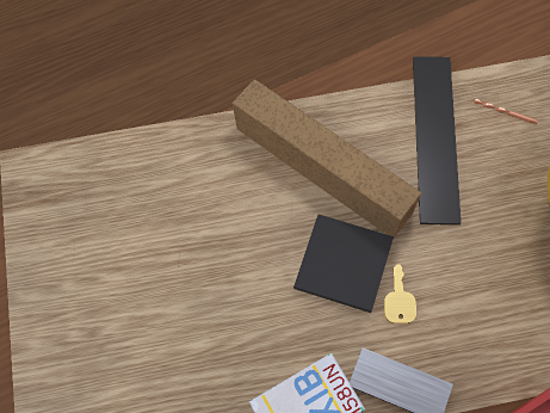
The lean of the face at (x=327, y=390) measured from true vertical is 90°.
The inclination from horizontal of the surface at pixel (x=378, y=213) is 89°.
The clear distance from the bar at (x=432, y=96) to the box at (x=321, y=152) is 0.5 centimetres.
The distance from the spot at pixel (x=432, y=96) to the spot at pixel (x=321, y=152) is 12.9 centimetres.
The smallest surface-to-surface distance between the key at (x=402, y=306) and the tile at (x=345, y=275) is 0.7 centimetres.
